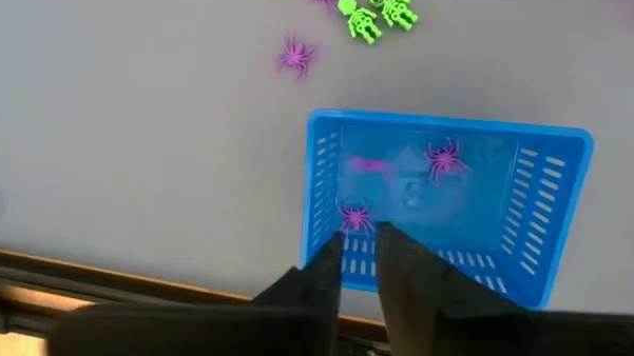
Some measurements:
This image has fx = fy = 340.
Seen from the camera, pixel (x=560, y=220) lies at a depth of 19.0cm.
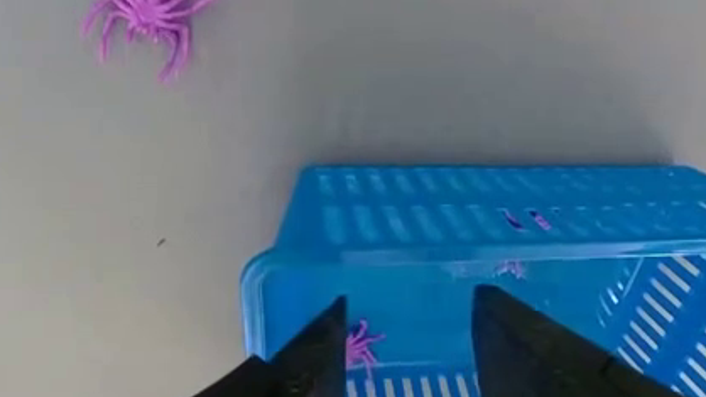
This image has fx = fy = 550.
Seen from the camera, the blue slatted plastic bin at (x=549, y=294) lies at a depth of 20.0cm.
